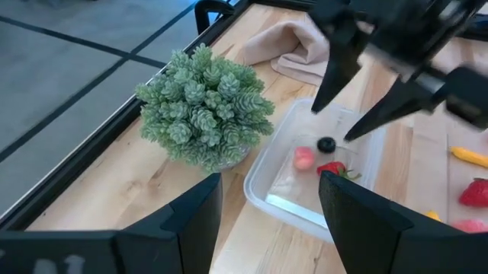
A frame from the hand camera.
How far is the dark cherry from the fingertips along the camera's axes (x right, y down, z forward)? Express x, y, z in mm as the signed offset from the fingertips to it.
(98, -13, 226)
